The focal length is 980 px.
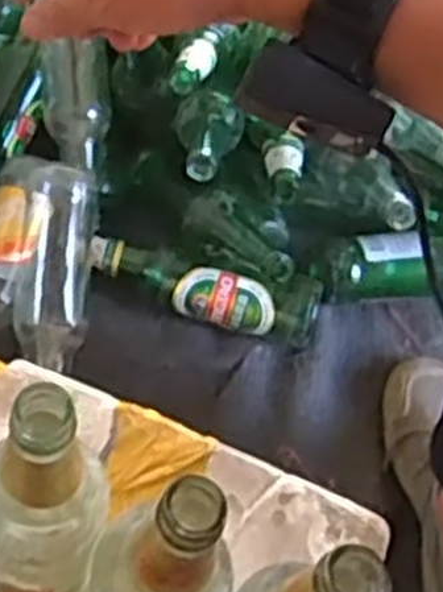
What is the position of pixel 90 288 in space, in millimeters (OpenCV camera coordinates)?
(-129, -8, 965)

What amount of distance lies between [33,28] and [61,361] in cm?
43.4

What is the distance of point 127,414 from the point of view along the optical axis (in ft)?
2.233

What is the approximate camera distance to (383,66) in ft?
1.461

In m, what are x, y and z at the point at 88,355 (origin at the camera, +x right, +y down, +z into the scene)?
(-0.126, 0.055, 0.939)

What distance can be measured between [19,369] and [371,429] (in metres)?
0.376

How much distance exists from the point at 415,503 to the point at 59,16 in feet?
1.949

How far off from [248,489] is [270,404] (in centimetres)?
28.8

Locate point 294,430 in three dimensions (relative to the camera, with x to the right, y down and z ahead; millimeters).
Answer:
(65, 121, 936)

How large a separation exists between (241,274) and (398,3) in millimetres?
526

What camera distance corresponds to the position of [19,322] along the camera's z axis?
0.903 m

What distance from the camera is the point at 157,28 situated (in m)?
0.470

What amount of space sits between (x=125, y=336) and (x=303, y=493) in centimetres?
33.4

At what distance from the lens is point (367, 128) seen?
453 millimetres

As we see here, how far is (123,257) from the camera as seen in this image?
0.973 meters

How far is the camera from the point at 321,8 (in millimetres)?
432

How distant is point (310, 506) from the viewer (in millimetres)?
670

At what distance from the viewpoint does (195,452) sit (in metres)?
0.677
